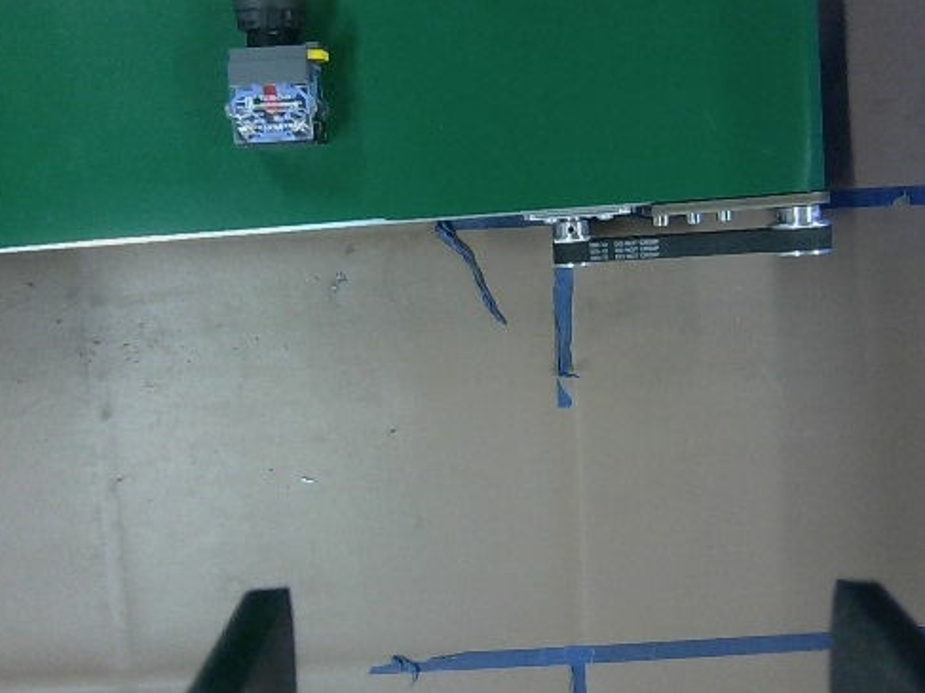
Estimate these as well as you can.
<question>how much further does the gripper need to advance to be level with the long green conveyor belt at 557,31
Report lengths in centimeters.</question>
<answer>about 23.9 cm</answer>
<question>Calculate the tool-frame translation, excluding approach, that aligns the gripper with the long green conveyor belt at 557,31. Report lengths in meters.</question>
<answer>right 0.016 m, up 0.143 m</answer>
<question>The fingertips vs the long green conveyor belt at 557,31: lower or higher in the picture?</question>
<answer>lower</answer>
